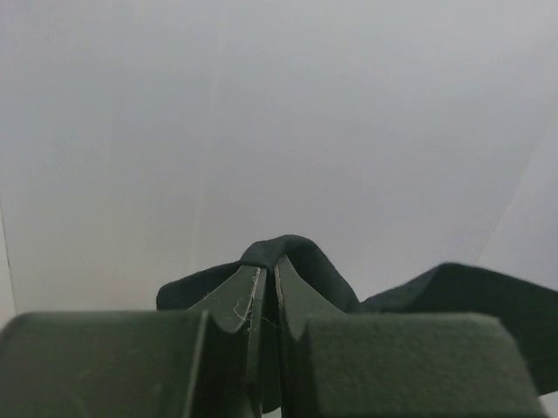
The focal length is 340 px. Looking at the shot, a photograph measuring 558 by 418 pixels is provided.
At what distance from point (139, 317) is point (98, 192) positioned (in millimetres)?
744

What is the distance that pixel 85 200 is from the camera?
69.4 centimetres

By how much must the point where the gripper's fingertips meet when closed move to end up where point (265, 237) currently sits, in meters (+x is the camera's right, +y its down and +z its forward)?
(-0.015, 0.043, 0.679)

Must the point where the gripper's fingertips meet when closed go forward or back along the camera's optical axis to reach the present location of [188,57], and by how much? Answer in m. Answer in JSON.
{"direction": "forward", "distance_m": 0.477}

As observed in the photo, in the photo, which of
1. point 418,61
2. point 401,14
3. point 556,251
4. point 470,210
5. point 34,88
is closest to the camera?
point 34,88

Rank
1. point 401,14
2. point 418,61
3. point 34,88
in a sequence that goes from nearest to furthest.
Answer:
point 34,88, point 401,14, point 418,61

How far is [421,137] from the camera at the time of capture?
79.7 cm

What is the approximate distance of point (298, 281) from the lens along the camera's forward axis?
0.333 feet

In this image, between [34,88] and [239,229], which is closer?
[34,88]

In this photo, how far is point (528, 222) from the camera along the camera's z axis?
2.859 ft

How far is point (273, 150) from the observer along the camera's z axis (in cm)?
74.0

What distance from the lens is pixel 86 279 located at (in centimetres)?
77.2

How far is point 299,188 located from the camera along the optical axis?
792 mm

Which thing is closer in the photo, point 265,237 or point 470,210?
point 265,237

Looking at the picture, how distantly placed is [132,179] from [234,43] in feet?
1.101

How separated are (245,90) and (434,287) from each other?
0.504m

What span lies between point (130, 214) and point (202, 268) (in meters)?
0.213

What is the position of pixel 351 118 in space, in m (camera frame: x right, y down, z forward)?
(0.174, -0.204, 0.745)

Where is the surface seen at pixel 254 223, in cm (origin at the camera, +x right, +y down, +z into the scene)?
(-4.2, 2.6, 80.6)

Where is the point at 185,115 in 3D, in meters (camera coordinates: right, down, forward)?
(-0.170, -0.190, 0.669)

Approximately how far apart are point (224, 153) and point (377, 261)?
510 mm

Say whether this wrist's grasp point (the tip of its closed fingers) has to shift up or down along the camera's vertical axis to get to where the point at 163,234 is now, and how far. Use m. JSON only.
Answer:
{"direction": "down", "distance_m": 0.033}

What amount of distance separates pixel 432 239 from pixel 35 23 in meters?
0.987

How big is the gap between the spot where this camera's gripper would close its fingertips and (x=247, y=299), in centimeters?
6.3

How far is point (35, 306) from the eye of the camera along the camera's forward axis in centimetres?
77.0

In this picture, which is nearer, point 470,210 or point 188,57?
point 188,57

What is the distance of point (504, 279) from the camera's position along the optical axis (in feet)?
1.228
